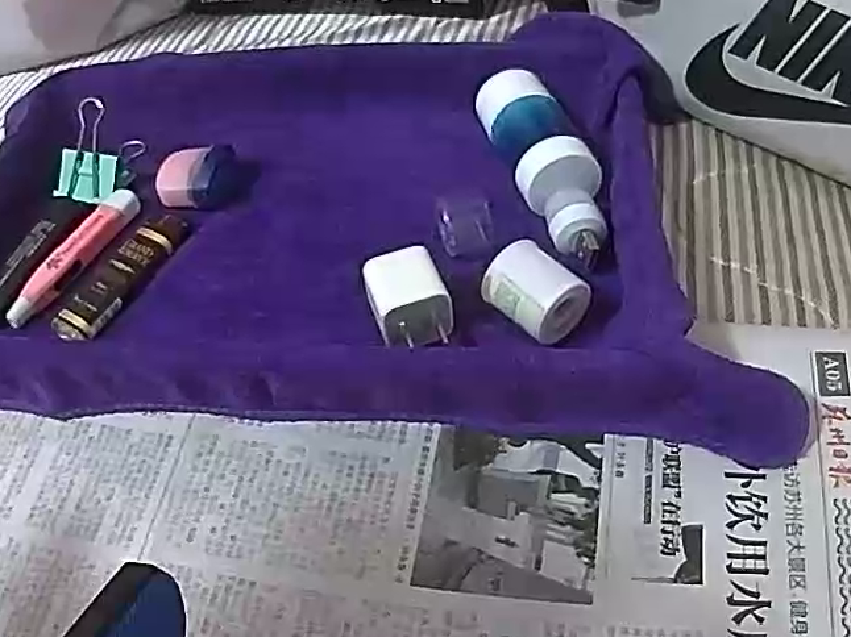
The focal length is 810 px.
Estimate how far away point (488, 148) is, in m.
0.391
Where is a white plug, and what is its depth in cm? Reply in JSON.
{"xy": [407, 298], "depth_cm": 29.8}
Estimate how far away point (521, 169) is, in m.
0.346
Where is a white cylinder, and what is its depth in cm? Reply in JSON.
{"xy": [536, 291], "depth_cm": 29.9}
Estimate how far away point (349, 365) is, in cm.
27.4
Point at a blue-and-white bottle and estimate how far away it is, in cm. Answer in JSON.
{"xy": [518, 112], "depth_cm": 36.0}
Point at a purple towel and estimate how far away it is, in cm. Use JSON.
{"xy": [279, 366], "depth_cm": 27.4}
